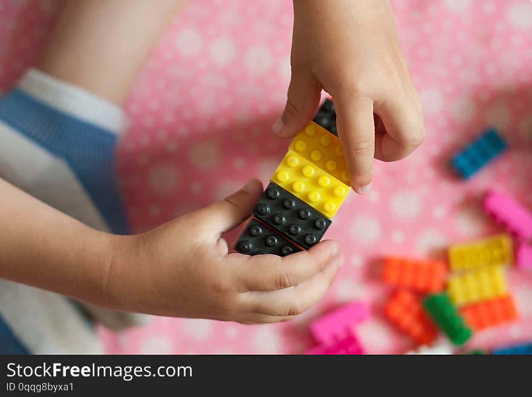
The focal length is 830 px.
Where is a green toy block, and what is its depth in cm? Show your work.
Location: (447, 318)
Opposite edges: (428, 295), (466, 341)
Apparent span = √((466 - 428)² + (341 - 295)²) = 60 px
True span ≈ 3.0 cm
Distance from the camera = focal length × true span / apparent span = 830 × 3.0 / 60 = 41.5 cm
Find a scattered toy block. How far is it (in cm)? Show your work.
Location: (415, 273)
Opposite edges: (382, 269), (444, 278)
Apparent span = √((444 - 382)² + (278 - 269)²) = 63 px
True span ≈ 3.2 cm
Distance from the camera = focal length × true span / apparent span = 830 × 3.2 / 63 = 42.2 cm
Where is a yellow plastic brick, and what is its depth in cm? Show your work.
Location: (311, 184)
Opposite edges: (280, 164), (341, 204)
Apparent span = √((341 - 280)² + (204 - 164)²) = 73 px
True span ≈ 3.1 cm
Distance from the camera = focal length × true span / apparent span = 830 × 3.1 / 73 = 35.2 cm
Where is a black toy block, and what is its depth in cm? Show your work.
Location: (291, 216)
Opposite edges: (260, 197), (323, 236)
Apparent span = √((323 - 260)² + (236 - 197)²) = 74 px
True span ≈ 3.1 cm
Distance from the camera = focal length × true span / apparent span = 830 × 3.1 / 74 = 34.8 cm
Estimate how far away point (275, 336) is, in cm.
43.1
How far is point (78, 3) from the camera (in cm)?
42.1
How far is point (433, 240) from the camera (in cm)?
42.9
